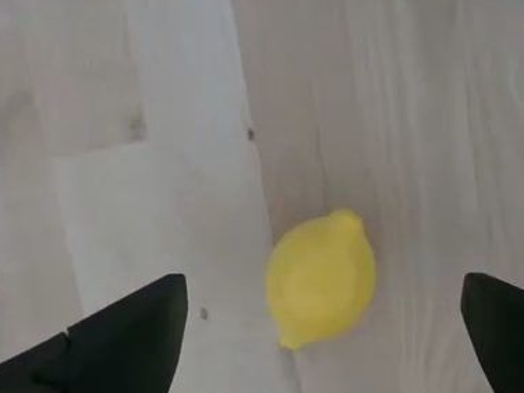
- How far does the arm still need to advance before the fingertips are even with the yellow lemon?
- approx. 5.3 centimeters
